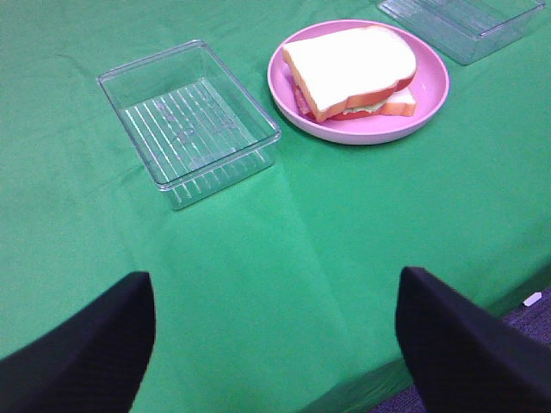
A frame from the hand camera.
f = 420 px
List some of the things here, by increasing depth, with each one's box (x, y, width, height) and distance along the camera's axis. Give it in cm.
- sandwich: [282, 25, 135, 98], 47.3 cm
- clear plastic container: [97, 40, 184, 170], 49.1 cm
- pink plate: [268, 20, 181, 125], 50.9 cm
- clear plastic container: [375, 0, 170, 65], 53.1 cm

